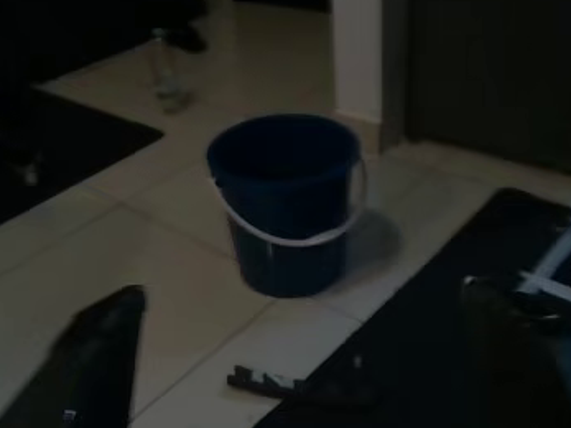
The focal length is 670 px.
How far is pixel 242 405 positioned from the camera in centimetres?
96.1

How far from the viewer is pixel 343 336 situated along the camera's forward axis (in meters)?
1.06

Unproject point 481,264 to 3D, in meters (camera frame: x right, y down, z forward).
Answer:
(0.337, 0.088, 1.177)

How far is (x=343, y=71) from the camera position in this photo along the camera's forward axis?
1491mm

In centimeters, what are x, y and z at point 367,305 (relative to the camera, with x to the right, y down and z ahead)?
(13.3, 15.2, 111.5)

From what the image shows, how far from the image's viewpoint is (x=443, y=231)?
1268mm

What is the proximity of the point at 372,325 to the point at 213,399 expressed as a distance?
0.28 metres

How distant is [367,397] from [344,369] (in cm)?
7.1

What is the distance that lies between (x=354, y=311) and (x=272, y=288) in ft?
0.47

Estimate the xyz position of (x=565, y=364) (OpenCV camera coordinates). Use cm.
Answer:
(3.3, 1.8, 8.1)

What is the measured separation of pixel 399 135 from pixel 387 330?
24.94 inches

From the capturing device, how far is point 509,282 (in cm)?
113.1

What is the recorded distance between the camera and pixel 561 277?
3.718ft

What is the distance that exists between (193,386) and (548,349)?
0.96 m

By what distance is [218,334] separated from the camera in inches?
42.49

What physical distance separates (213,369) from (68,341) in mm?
962

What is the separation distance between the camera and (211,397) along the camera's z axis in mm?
976

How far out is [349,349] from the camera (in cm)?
103.0
